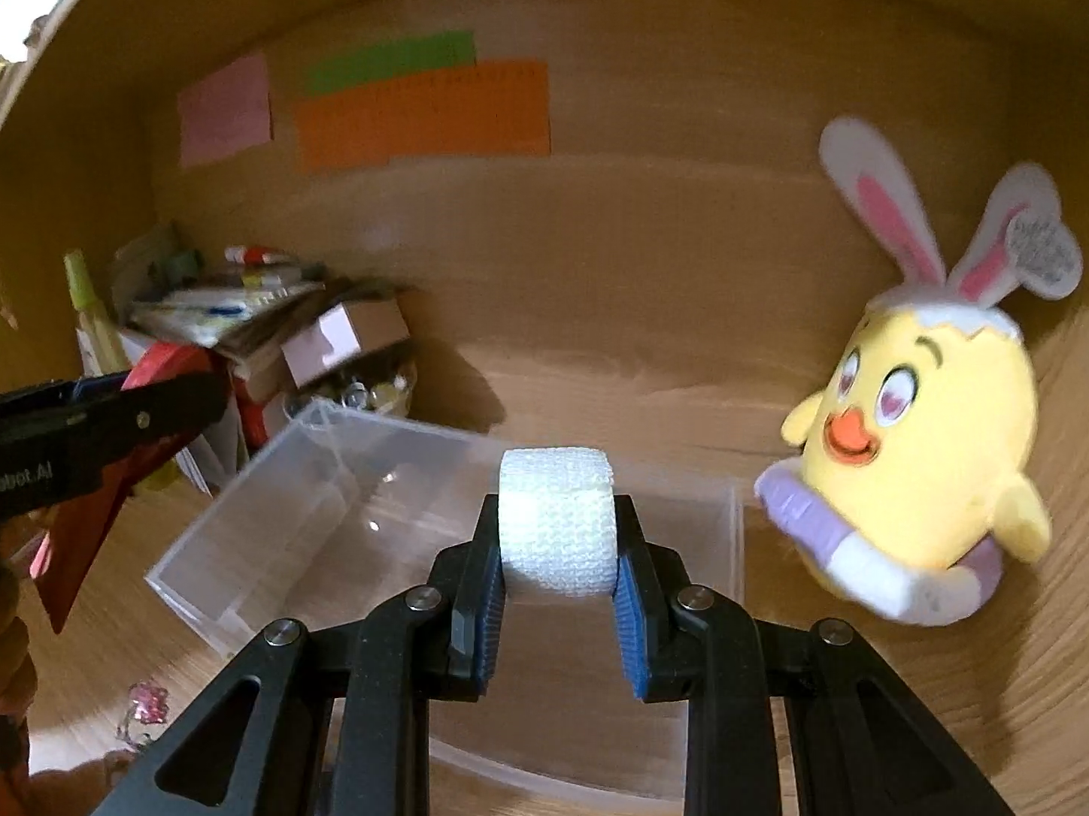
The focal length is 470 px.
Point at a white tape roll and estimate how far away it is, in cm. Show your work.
Position in the image: (554, 493)
Opposite edges: (498, 524), (614, 521)
Span in pixels = sqrt((614 - 498)^2 + (524 - 521)^2) = 116 px
Physical span: about 2.5 cm
Distance = focal length * physical span / span in pixels = 470 * 2.5 / 116 = 10.1 cm
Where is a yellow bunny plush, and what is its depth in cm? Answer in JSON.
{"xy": [901, 500], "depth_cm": 16.5}
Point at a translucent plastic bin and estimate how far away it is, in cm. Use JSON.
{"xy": [345, 509], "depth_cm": 29.5}
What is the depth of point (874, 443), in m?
0.18
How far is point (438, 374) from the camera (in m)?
0.38
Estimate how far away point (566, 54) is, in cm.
22.7
